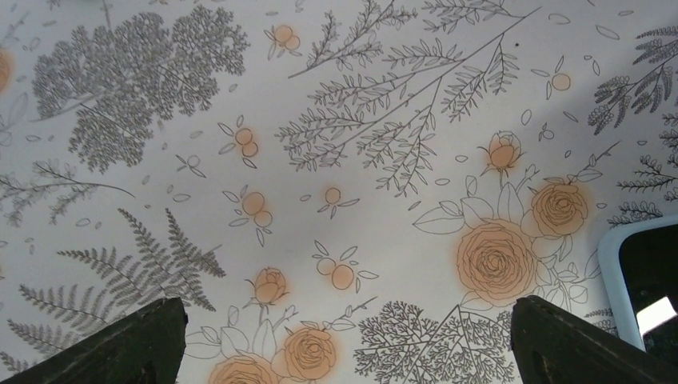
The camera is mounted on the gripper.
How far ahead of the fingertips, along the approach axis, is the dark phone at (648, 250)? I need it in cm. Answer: 6.2 cm in the pointing direction.
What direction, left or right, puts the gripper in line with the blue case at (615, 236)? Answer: Going by the photo, right.
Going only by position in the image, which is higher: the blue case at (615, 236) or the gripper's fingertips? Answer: In the image, the blue case at (615, 236) appears higher than the gripper's fingertips.
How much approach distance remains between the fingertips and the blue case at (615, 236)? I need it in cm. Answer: Around 6.9 cm to go.
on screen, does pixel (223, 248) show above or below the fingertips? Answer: In the image, pixel (223, 248) is above the fingertips.
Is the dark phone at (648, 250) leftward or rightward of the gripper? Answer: Confirmed: right.
